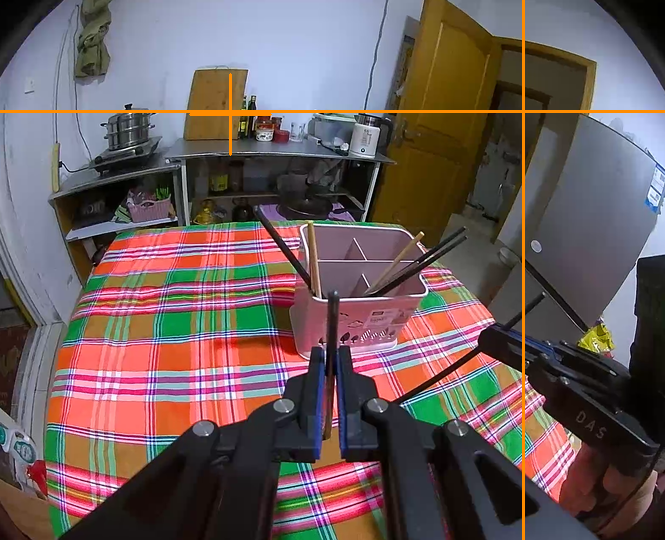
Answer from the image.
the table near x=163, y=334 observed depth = 0.287 m
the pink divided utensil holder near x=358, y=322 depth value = 0.295 m
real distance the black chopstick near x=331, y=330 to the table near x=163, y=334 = 0.293 m
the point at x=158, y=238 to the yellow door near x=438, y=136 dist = 1.681 m
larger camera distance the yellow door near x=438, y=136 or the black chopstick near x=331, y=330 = The yellow door
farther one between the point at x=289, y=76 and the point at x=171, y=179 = The point at x=289, y=76
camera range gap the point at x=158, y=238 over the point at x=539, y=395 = 0.163 m
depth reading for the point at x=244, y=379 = 0.271 m
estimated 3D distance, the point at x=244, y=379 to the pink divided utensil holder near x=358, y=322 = 0.150 m
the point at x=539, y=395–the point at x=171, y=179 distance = 1.447 m
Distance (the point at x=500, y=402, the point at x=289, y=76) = 1.718 m
